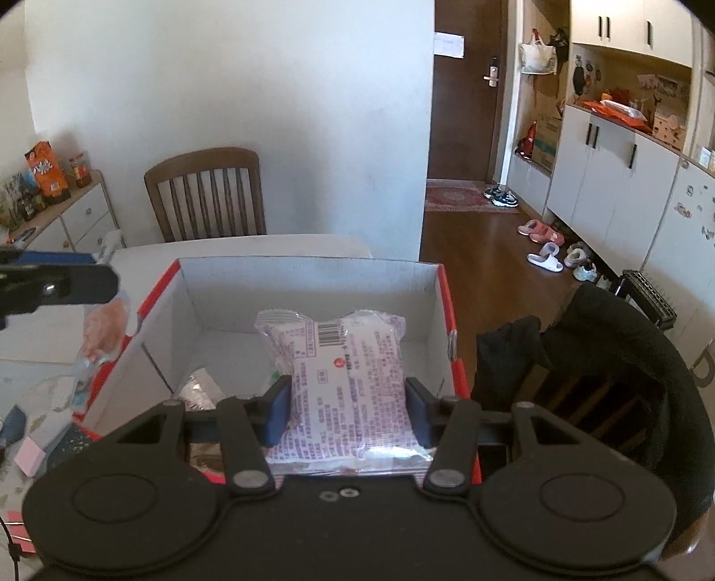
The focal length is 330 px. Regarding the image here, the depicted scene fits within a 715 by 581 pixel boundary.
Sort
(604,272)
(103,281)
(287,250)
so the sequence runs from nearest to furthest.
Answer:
1. (103,281)
2. (287,250)
3. (604,272)

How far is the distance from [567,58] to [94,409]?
3116 mm

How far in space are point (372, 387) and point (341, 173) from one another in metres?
1.141

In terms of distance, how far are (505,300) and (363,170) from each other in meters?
0.996

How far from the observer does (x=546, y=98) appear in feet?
6.459

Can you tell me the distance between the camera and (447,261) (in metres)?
1.862

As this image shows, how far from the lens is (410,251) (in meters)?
1.388

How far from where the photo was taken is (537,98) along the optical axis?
202.9 cm

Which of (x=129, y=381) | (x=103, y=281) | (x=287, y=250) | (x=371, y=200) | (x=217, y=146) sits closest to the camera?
(x=103, y=281)

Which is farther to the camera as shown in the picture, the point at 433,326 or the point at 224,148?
the point at 224,148

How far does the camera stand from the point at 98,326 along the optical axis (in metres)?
0.138

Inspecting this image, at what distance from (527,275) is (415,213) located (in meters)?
0.930

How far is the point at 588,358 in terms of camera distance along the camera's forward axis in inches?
15.83

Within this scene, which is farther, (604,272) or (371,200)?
(604,272)

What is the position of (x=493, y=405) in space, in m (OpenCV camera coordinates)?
(0.301, 0.210, 0.636)

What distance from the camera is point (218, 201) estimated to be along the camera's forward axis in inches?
44.85

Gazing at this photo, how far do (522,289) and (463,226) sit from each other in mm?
720

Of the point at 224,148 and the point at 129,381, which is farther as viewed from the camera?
the point at 224,148

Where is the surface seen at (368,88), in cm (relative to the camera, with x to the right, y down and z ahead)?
(5.7, -72.4, 93.9)

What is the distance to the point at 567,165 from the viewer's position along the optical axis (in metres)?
1.717

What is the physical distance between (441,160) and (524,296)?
1.597 metres

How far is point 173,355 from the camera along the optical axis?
317mm

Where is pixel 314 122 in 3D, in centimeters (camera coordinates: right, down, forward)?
(-12.5, -62.6, 101.1)
